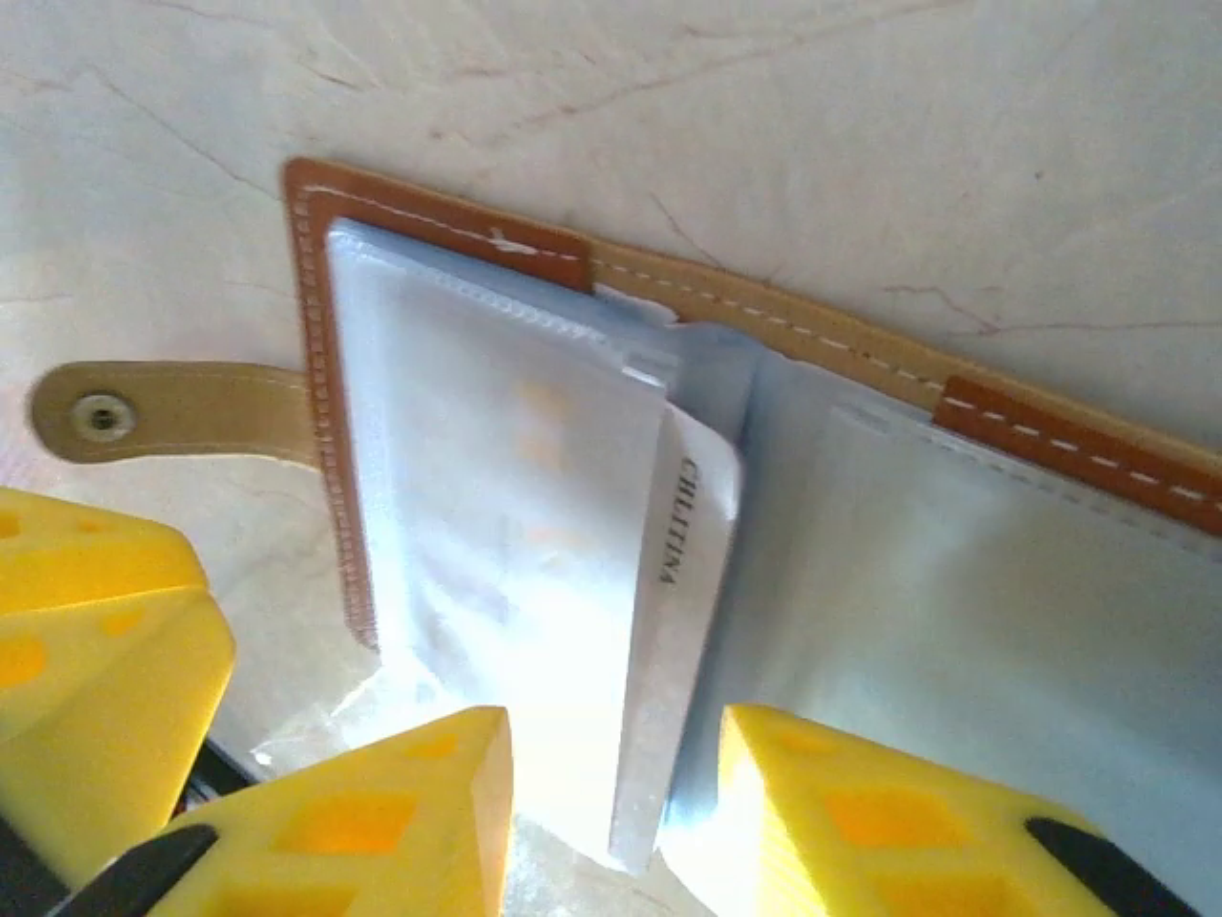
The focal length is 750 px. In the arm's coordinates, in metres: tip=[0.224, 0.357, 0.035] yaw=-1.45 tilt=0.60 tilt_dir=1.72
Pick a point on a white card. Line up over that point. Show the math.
White card: pixel (692, 545)
Going straight down, the gripper lands at: (661, 687)
Gap right in the image ≈ 0.004 m
Gap up in the image ≈ 0.024 m
Image right, in the arm's axes = (cos(yaw), sin(yaw)) = (cos(-1.45), sin(-1.45)) = (0.121, -0.993)
Image up, in the arm's axes = (-sin(yaw), cos(yaw)) = (0.993, 0.121)
Move = gap right × image right + gap up × image up = 0.004 × (0.121, -0.993) + 0.024 × (0.993, 0.121) = (0.024, -0.001) m
Goal = tip + move = (0.224, 0.357) + (0.024, -0.001) = (0.248, 0.356) m
Length of the move = √(0.024² + (-0.001)²) = 0.024 m
Already lined up (within 0.02 m)? 0.024 ≥ 0.02, so no
